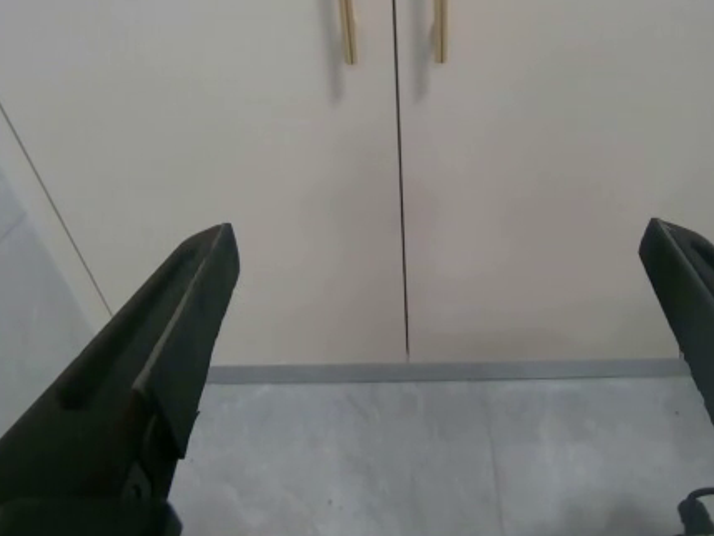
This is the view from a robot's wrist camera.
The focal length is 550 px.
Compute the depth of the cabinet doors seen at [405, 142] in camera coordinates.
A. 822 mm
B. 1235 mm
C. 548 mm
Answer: C
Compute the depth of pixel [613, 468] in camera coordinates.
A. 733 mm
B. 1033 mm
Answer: A
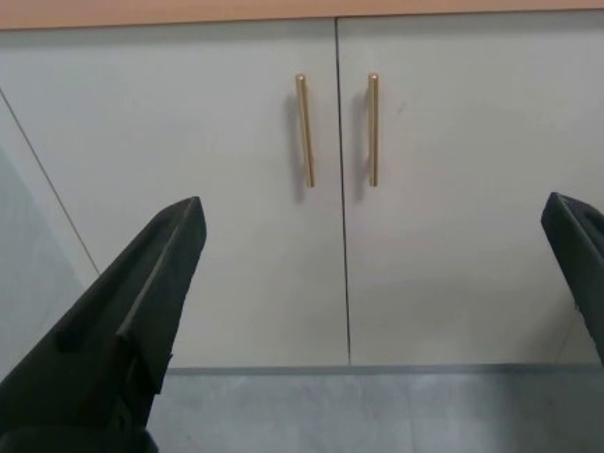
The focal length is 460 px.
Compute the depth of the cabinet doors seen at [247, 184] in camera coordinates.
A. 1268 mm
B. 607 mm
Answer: B
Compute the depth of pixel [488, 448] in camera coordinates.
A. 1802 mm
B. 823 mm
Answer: B
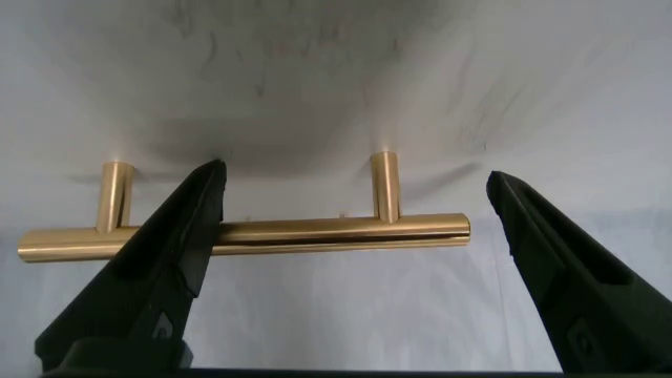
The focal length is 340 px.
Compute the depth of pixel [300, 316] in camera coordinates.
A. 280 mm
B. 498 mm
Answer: B
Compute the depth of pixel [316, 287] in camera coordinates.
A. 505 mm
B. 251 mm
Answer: A
